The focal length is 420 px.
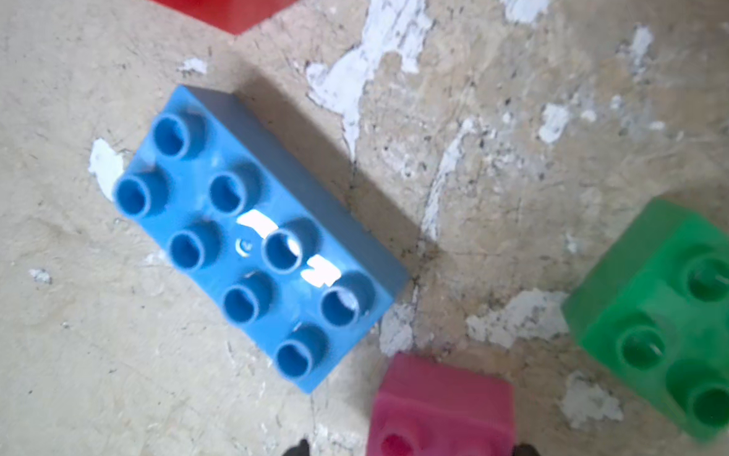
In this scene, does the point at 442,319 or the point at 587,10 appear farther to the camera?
the point at 442,319

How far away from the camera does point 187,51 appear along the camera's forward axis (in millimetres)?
113

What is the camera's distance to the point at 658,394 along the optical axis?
75 mm

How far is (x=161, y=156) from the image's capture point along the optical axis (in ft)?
0.322

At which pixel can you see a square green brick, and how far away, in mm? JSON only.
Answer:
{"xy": [699, 321], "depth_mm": 71}

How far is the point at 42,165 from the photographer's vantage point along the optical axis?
0.437 feet

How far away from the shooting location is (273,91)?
0.108 m

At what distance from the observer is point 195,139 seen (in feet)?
0.300

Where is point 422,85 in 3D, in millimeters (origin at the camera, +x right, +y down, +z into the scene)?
(14, -31, 97)

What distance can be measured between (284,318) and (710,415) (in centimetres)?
8.8

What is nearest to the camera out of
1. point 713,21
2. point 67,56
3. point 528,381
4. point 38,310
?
point 713,21

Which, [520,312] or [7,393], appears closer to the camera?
[520,312]

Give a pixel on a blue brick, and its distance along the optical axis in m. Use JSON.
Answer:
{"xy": [251, 242], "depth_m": 0.095}

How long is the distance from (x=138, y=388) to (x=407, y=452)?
3.67 inches

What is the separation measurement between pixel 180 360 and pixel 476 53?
0.116m

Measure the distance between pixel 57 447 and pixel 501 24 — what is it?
0.186 metres

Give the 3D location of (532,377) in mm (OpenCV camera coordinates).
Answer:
(43, 35, 102)

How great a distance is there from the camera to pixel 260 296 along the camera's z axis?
0.093 meters

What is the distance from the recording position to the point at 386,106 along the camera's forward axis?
101mm
